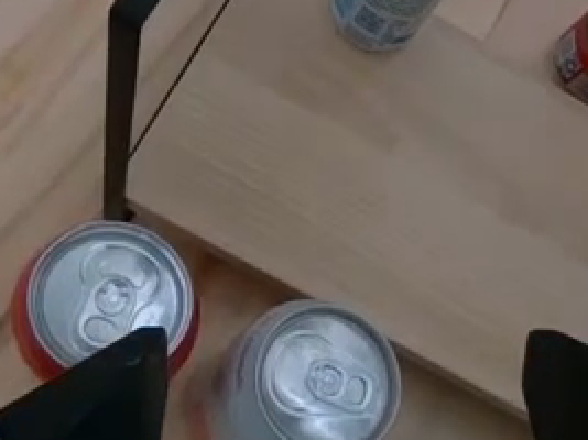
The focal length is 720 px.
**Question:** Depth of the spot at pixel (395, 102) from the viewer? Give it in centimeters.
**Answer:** About 39.9 cm.

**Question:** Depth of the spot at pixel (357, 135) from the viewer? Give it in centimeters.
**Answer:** About 38.4 cm.

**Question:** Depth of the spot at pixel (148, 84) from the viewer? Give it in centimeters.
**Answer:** About 40.5 cm.

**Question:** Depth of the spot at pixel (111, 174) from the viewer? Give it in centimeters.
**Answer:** About 31.0 cm.

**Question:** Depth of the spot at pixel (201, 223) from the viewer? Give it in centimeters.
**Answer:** About 34.1 cm.

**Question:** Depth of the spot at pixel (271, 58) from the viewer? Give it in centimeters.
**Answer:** About 38.5 cm.

